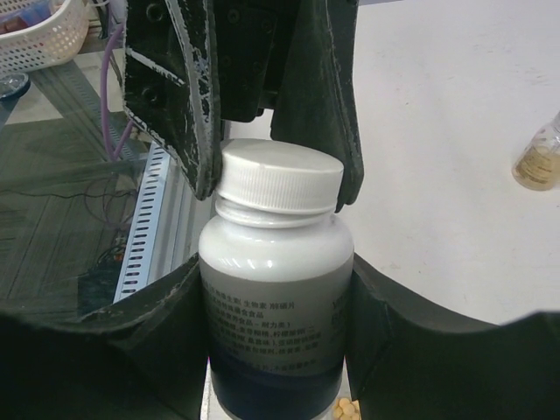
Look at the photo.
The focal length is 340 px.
What's the range from the camera to the surface at (127, 388)? 6.3 centimeters
What's the range from the camera to the surface at (342, 174)? 10.2 centimeters
What's the range from the camera to the surface at (455, 45)? 57.8 centimeters
What's the range from the camera to the surface at (472, 22)? 60.8 centimeters
What's the range from the camera to the surface at (334, 154)? 11.4 centimeters
What's the range from the camera to the surface at (179, 188)? 47.9 centimeters
How far back from the lens is the surface at (431, 150)? 46.2 centimeters
The surface at (179, 188) is how far from the surface at (342, 174)? 41.1 centimeters
